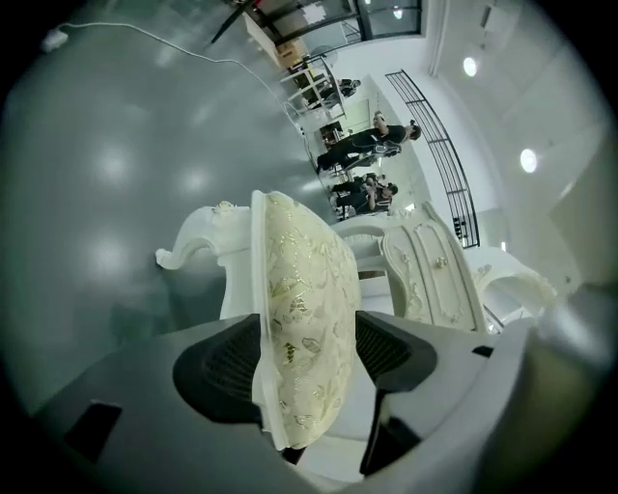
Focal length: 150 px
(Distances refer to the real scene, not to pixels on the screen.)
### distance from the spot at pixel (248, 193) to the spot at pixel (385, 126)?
The 3D distance between the spot at pixel (248, 193) and the spot at pixel (385, 126) comes to 1.971 meters.

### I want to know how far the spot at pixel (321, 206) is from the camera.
The spot at pixel (321, 206) is at a depth of 1.854 meters.

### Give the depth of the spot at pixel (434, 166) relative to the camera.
The scene depth at the spot at pixel (434, 166) is 2.896 meters.

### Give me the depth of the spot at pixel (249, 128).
The camera is separated from the spot at pixel (249, 128) by 0.764 meters.

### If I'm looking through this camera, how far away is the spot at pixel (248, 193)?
In camera coordinates, the spot at pixel (248, 193) has a depth of 0.705 meters.

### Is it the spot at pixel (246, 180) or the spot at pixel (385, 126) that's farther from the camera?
Between the spot at pixel (246, 180) and the spot at pixel (385, 126), the greater distance from the camera belongs to the spot at pixel (385, 126).

